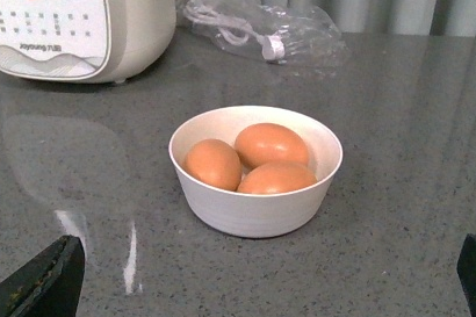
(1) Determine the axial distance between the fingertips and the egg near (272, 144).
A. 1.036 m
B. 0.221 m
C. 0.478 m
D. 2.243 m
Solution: B
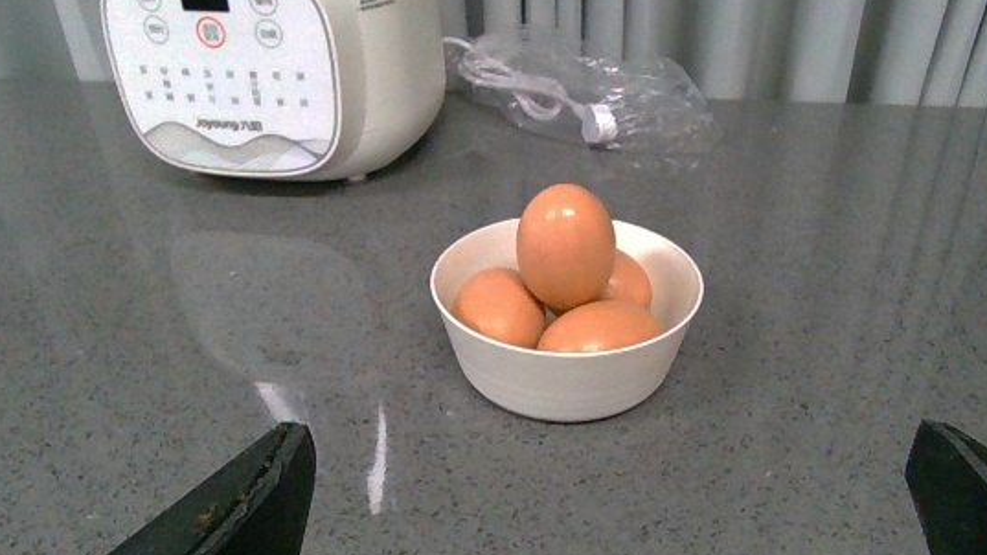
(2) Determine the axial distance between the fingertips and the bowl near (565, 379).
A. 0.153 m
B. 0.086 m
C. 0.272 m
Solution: A
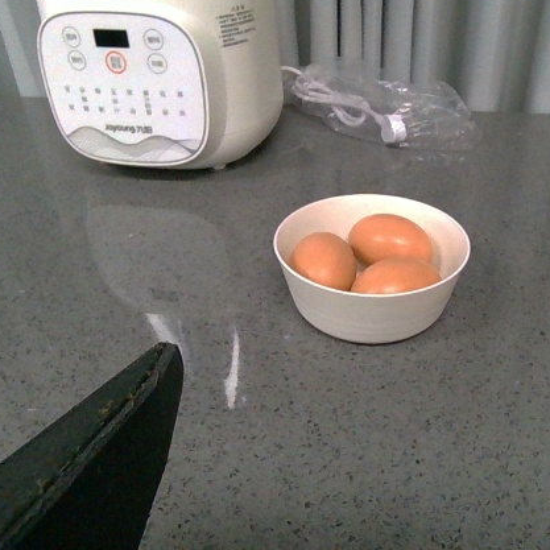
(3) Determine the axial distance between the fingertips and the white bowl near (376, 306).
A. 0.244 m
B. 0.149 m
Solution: B
